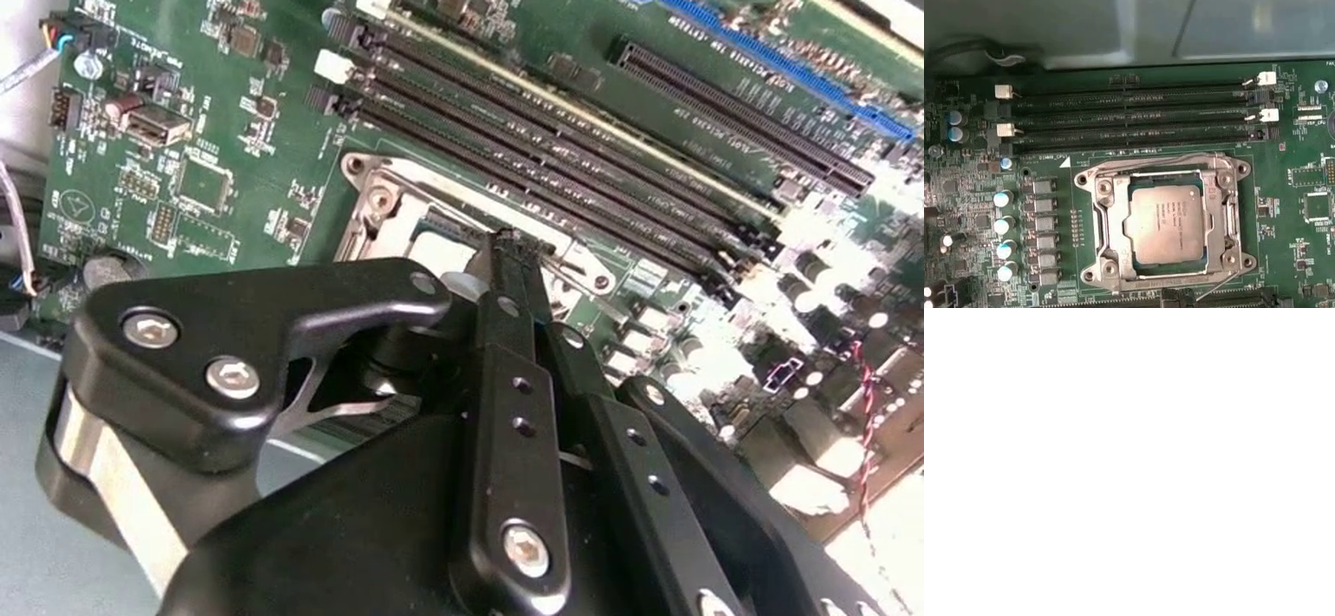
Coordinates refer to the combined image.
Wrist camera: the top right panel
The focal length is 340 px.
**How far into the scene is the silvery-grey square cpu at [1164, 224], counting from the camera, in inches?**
7.5 in from the camera.

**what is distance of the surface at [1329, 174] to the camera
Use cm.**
Looks like 19.9 cm.

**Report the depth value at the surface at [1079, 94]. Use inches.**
Approximately 7.9 in.

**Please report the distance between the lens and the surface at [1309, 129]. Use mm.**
The camera is 200 mm from the surface at [1309, 129].

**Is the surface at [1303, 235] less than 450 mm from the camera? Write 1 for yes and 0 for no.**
1

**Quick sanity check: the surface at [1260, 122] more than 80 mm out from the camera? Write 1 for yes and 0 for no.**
1

